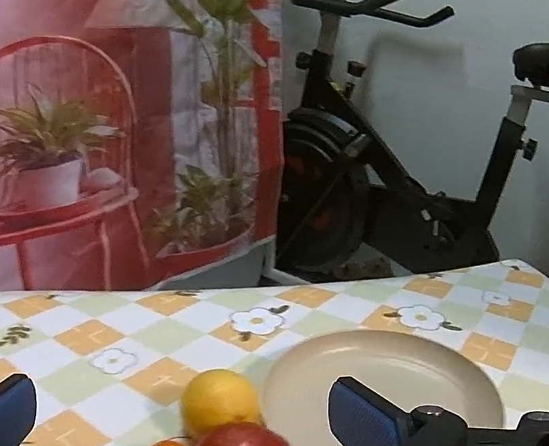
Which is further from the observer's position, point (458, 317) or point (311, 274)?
point (311, 274)

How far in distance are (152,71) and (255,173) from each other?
0.442m

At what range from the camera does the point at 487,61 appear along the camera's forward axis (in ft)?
4.555

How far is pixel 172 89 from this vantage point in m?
1.115

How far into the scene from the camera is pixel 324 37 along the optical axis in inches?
54.99

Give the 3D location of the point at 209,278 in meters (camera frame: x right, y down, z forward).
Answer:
(-0.173, 0.147, 1.354)

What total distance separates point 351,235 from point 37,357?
46.13 inches

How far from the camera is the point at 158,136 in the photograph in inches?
43.98

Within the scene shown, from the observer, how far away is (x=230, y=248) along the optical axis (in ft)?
4.570

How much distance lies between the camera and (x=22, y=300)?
54.0cm

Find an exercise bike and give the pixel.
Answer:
(409, 169)

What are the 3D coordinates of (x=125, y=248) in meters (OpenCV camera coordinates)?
(-0.329, 0.056, 1.106)

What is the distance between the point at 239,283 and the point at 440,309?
968 mm

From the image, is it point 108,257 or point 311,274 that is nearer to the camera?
point 108,257

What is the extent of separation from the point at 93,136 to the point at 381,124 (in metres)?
1.012

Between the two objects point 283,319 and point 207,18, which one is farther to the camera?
point 207,18

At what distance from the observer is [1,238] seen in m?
0.853

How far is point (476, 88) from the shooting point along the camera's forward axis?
1.431m
